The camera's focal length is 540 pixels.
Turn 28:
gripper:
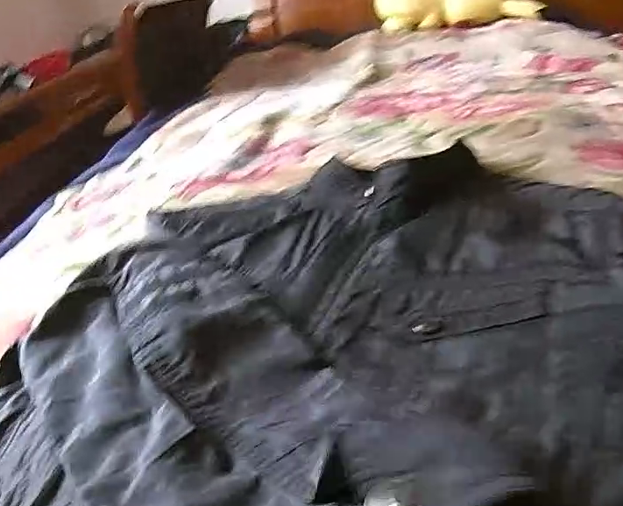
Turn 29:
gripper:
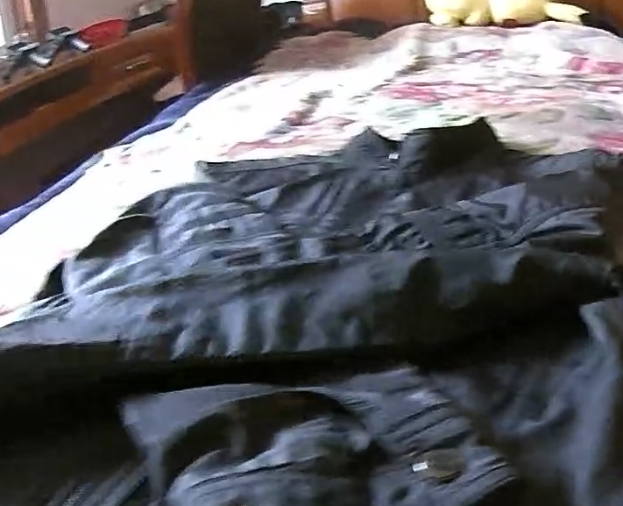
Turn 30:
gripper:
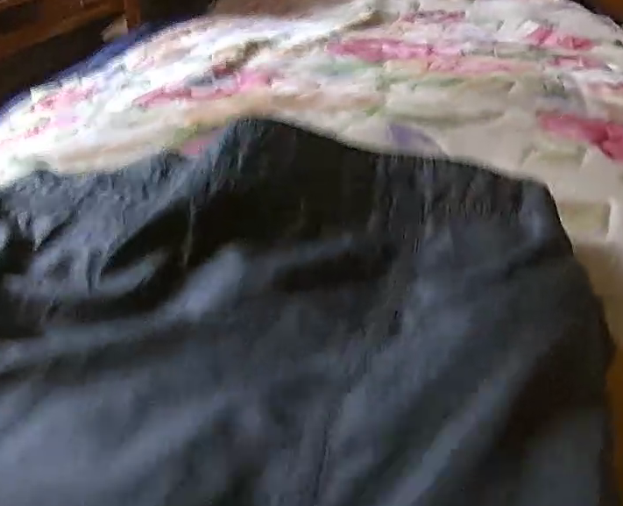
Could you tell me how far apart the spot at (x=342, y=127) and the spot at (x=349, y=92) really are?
15 centimeters.
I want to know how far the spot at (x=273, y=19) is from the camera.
132 centimeters.
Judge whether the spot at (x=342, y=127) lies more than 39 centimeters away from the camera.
Yes.
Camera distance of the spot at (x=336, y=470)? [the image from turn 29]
20 centimeters.
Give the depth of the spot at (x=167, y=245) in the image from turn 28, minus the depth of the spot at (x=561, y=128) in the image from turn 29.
-16 centimeters.
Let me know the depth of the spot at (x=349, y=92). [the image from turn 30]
72 centimeters.
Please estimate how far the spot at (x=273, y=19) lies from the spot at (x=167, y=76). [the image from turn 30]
50 centimeters.
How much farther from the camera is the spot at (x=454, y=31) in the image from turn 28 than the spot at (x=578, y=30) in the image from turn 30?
26 centimeters.
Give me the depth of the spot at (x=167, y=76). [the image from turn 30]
93 centimeters.
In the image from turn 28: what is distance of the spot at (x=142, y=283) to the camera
43 centimeters.
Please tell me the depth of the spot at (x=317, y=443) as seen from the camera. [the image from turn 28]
25 centimeters.
